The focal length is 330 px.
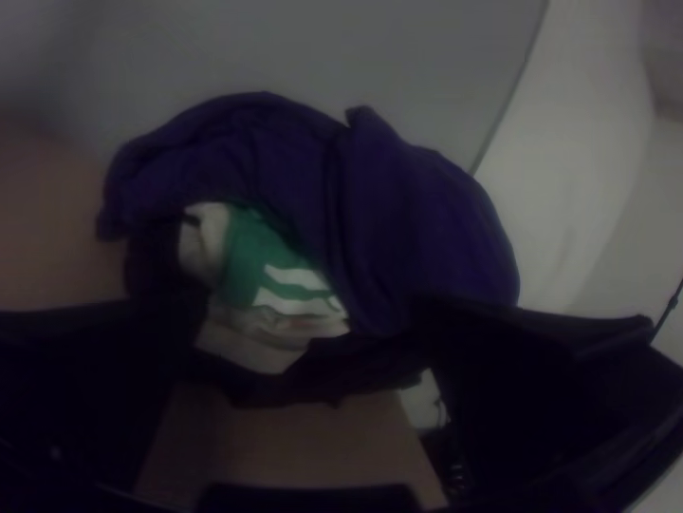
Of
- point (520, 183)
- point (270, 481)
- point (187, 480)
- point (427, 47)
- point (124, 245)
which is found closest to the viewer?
point (187, 480)

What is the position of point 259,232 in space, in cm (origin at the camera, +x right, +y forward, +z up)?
(-5.1, 20.0, 1.5)

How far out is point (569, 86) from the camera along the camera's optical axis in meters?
0.722

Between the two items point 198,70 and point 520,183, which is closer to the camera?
point 198,70

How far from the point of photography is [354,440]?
25.9cm

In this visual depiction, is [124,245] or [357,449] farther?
[124,245]

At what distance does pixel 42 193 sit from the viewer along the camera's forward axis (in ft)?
0.904

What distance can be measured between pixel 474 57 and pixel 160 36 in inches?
27.43

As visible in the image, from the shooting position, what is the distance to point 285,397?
0.209 meters

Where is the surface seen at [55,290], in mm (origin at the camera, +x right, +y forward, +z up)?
(-244, 201, -39)

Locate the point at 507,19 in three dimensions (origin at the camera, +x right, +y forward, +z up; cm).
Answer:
(44.8, 58.9, 58.0)

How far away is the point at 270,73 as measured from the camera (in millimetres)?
545

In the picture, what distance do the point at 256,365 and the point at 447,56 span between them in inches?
28.48

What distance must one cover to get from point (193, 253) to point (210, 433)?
134 mm

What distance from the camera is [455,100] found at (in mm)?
665

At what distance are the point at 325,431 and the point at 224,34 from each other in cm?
64.6

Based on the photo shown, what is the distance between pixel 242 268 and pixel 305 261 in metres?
0.040

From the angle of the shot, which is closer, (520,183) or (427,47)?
(427,47)

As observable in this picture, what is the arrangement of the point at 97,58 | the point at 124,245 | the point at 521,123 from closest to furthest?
the point at 124,245 < the point at 97,58 < the point at 521,123

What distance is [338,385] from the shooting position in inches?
9.56

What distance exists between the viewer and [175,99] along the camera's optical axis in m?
0.517

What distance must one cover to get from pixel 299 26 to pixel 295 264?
0.545 metres

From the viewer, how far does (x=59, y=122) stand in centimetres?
45.1
